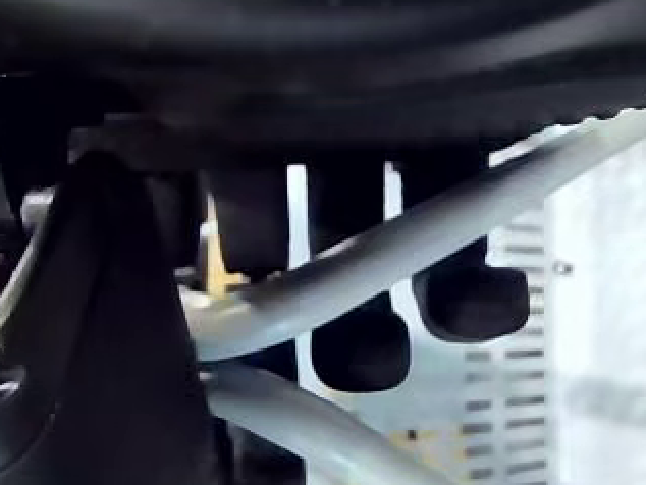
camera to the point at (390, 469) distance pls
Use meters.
The camera is 0.116 meters from the point at (390, 469).
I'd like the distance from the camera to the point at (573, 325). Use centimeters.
Close to 40.7 centimeters.
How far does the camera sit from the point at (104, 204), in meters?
Maybe 0.061 meters.
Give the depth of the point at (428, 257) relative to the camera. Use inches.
It's about 4.4 inches away.
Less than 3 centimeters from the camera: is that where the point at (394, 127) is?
No
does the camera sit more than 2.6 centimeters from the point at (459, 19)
Yes
